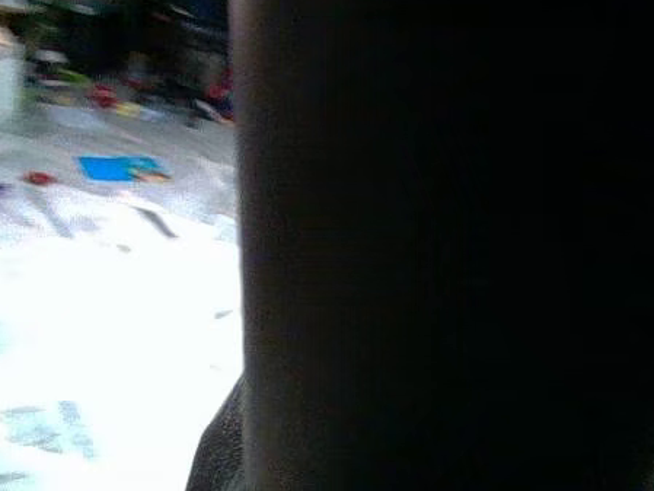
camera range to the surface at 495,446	6 centimeters
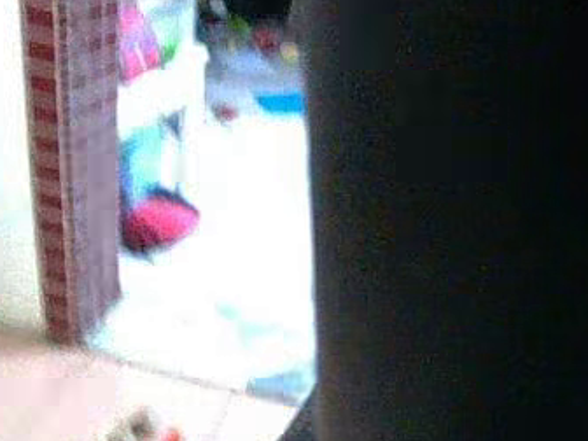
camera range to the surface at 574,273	6 centimeters
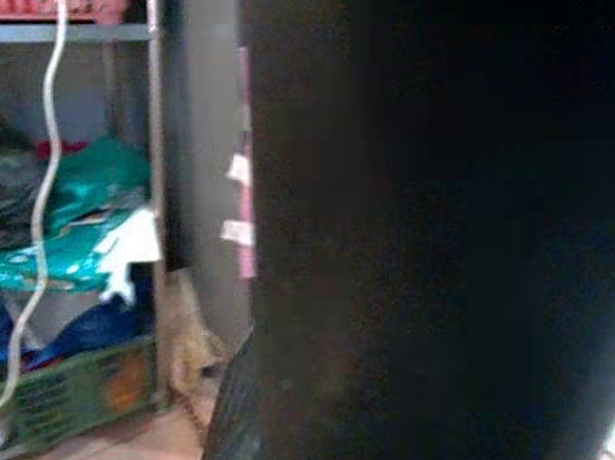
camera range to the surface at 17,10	67 centimeters
